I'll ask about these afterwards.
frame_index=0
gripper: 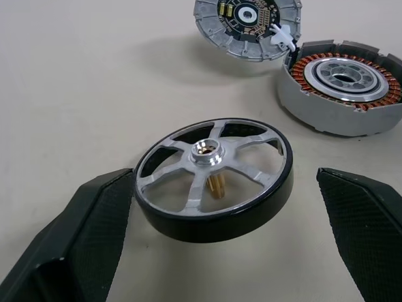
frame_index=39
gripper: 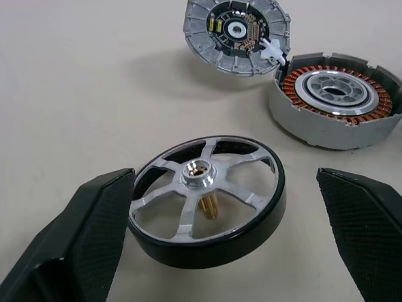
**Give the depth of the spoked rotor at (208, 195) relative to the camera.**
Around 12.9 cm.

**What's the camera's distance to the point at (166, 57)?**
Around 27.4 cm.

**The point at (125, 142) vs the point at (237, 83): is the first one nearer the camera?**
Yes.

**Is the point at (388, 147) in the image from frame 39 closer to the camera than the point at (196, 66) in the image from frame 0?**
Yes.

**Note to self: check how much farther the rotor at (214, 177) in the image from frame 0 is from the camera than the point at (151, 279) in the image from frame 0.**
Around 2.0 cm.

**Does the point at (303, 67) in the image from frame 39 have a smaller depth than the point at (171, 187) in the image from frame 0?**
No.

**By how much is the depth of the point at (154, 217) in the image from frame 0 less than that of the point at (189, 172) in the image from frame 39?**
2.2 cm.

